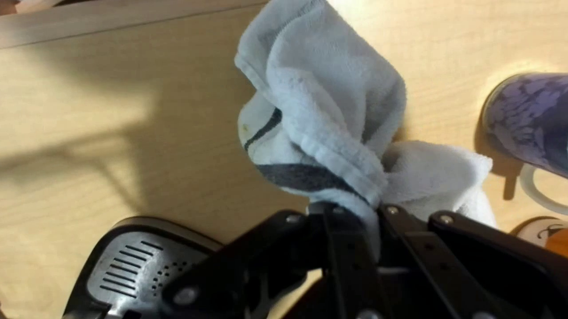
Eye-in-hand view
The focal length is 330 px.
Question: Could you estimate how far point (234,125) is from the camera? Tell me briefly.
Answer: Maybe 281 mm.

Question: Point (251,217) is how far from the camera? Tell me briefly.
Answer: 306 mm from the camera.

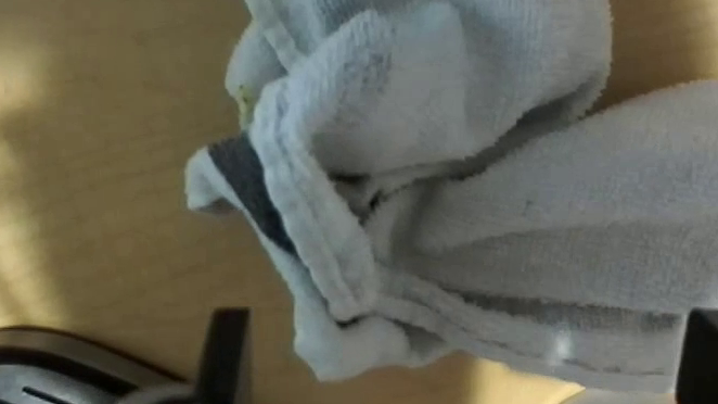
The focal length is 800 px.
Question: Could you estimate how far point (170,61) is from the camera? Tell me briefly.
Answer: Maybe 259 mm.

Question: Point (441,172) is how far from the camera? Tell me briefly.
Answer: 235 mm from the camera.

